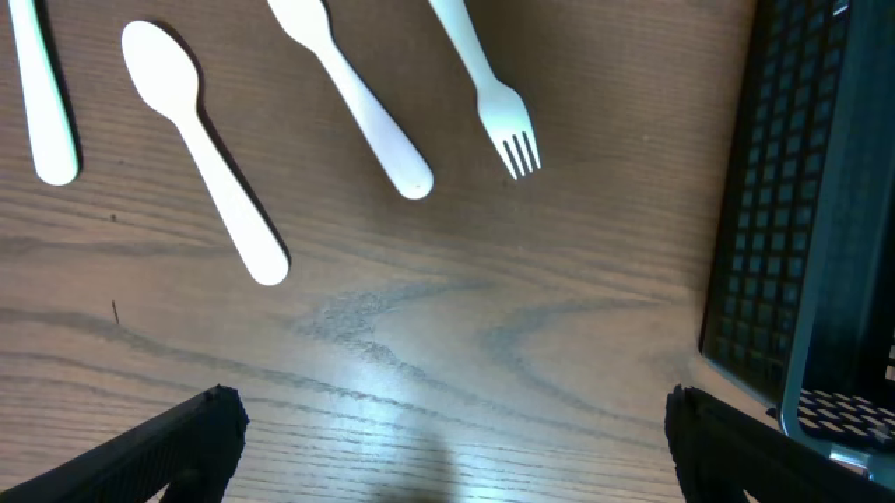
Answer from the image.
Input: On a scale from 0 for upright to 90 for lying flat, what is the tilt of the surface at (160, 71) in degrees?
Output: 90
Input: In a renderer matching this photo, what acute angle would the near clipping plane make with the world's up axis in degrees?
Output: 87
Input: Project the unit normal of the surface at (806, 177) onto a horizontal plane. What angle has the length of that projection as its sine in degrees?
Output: 81
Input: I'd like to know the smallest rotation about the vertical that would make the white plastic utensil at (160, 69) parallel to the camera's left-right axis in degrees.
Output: 65
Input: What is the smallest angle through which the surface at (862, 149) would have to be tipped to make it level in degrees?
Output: 1
